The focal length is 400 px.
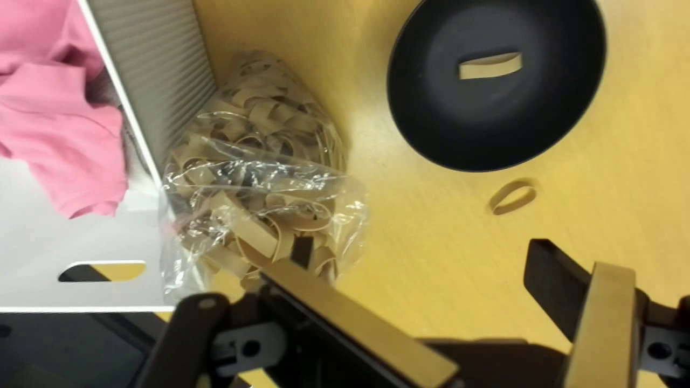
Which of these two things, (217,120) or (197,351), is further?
(217,120)

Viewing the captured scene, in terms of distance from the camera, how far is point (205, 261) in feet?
0.813

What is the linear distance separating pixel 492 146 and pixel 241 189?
257 millimetres

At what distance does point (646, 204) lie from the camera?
442 millimetres

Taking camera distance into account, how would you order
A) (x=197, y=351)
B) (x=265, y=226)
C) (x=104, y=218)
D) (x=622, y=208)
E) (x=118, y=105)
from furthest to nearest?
(x=104, y=218) > (x=622, y=208) > (x=118, y=105) > (x=265, y=226) > (x=197, y=351)

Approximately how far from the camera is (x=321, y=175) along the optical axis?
0.840 ft

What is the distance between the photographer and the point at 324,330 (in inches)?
3.46

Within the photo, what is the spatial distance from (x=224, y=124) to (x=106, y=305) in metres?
0.235

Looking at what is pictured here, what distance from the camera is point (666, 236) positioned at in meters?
0.462

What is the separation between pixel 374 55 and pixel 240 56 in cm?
13.5

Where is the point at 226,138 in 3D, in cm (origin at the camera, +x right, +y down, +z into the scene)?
(-8.7, -4.2, 28.6)

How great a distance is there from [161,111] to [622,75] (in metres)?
0.408

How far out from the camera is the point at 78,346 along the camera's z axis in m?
2.437

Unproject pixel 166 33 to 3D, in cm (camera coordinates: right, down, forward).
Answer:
(-14.8, -13.4, 32.4)

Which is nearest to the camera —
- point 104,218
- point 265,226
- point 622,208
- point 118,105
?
point 265,226

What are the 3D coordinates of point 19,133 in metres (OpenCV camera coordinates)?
(-0.264, -0.051, 0.320)

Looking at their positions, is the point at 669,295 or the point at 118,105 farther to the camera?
the point at 669,295

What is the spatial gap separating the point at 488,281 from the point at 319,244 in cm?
34.8

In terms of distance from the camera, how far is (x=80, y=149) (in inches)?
13.18

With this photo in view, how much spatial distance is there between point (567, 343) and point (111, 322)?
2444 millimetres

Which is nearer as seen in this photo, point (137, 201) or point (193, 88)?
point (193, 88)

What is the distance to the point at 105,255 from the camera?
1.493 ft

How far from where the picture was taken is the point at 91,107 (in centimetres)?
29.8
